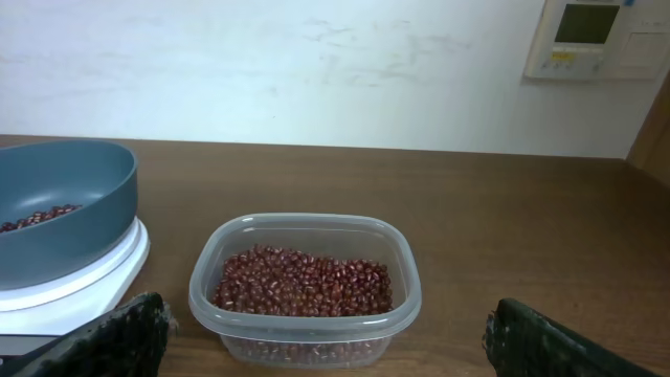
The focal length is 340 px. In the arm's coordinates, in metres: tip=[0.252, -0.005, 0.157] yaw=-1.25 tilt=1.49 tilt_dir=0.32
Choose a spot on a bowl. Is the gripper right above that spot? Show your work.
Bowl: at (59, 173)
Spot straight below the gripper: below the image
Offset right in the image ~ -0.285 m
Offset up in the image ~ 0.244 m
Image right, in the arm's axes = (cos(yaw), sin(yaw)) = (cos(-1.25), sin(-1.25)) = (0.315, -0.949)
Image up, in the arm's axes = (-sin(yaw), cos(yaw)) = (0.949, 0.315)
Move = offset right * image right + offset up * image up = -0.285 * (0.315, -0.949) + 0.244 * (0.949, 0.315) = (0.142, 0.347) m
Goal = tip + move = (0.252, -0.005) + (0.142, 0.347) = (0.394, 0.342) m
Distance to move = sqrt(0.142**2 + 0.347**2) = 0.375 m
Lined up (within 0.02 m)? 0.375 >= 0.02, so no
